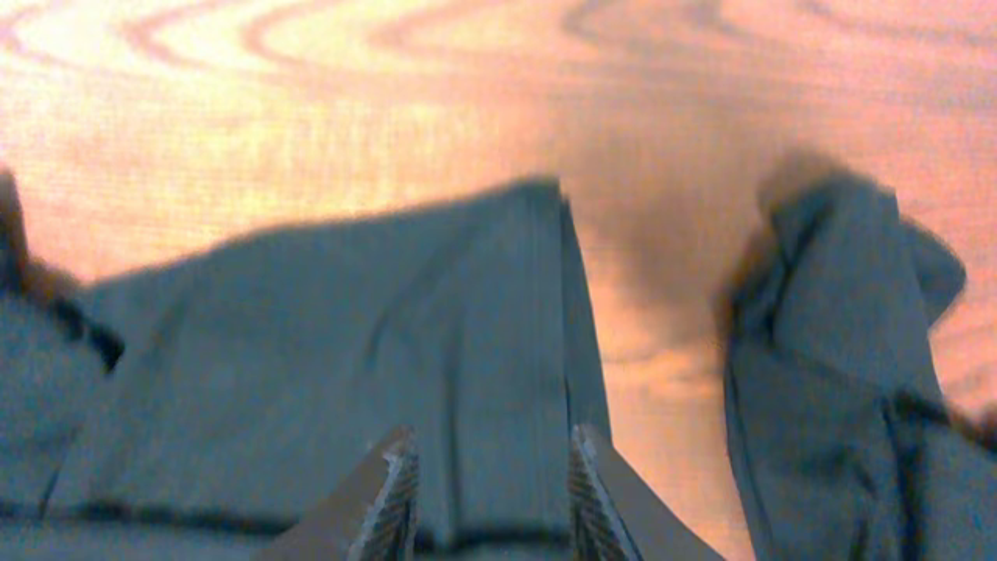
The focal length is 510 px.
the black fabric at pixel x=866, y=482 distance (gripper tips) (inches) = 10.0
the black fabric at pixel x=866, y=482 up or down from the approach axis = down
